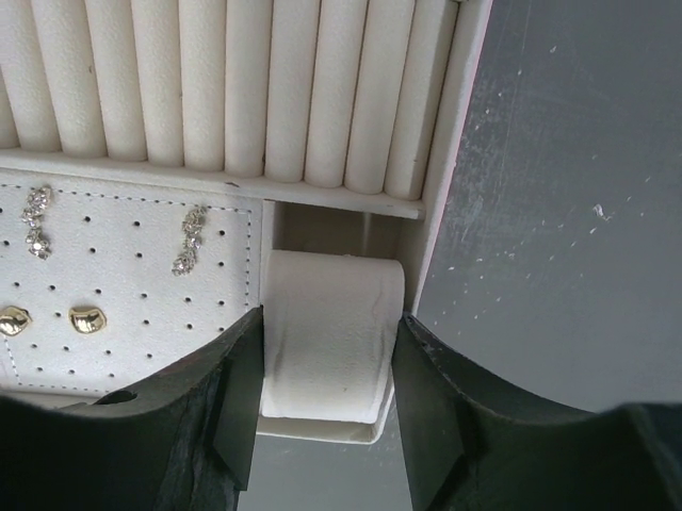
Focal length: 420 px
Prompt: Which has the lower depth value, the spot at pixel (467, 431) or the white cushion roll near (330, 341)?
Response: the spot at pixel (467, 431)

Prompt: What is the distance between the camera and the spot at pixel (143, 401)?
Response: 6.7 centimetres

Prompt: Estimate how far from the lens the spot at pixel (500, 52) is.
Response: 18.2 centimetres

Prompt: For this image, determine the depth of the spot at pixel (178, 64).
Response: 12.4 centimetres

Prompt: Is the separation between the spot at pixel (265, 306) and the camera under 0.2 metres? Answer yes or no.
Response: yes

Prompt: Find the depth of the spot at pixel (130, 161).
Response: 13.7 centimetres

